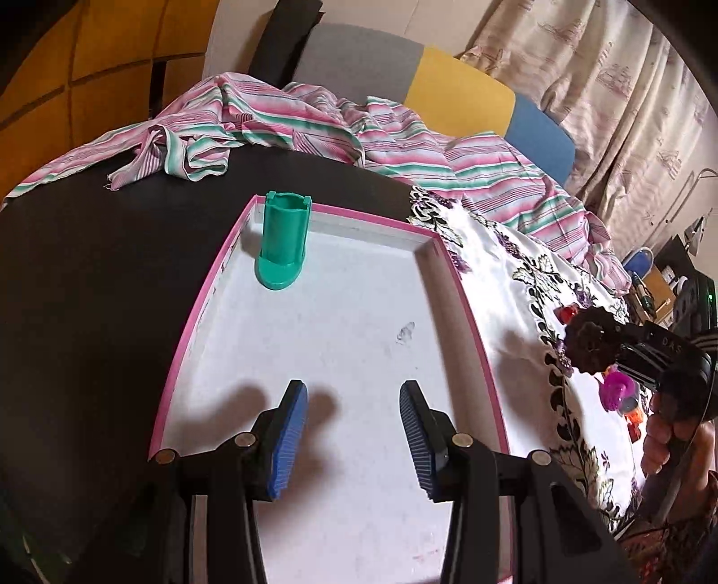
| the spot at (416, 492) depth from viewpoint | 0.136 m |
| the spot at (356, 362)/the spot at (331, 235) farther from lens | The spot at (331, 235) |
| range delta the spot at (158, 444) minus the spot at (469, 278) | -0.190 m |
